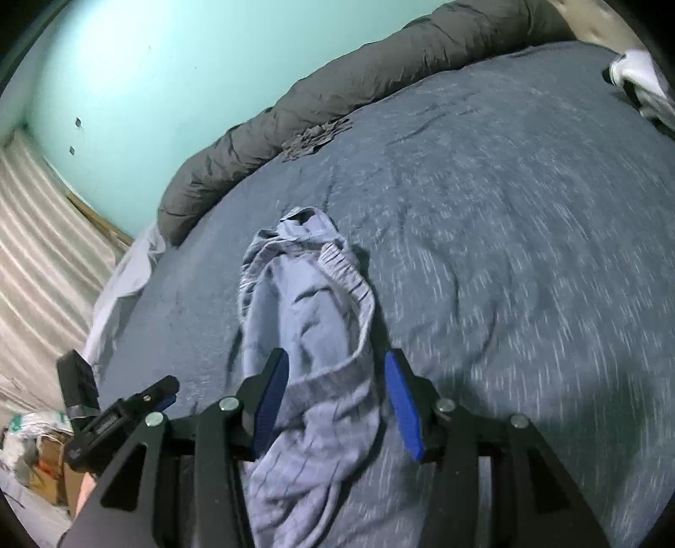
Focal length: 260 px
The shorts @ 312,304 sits 203 mm from the camera.
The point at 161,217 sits 884 mm from the camera.
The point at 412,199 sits 258 mm from the camera.
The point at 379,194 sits 299 mm from the camera.
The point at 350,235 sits 283 mm from the camera.
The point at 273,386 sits 93 mm from the camera.
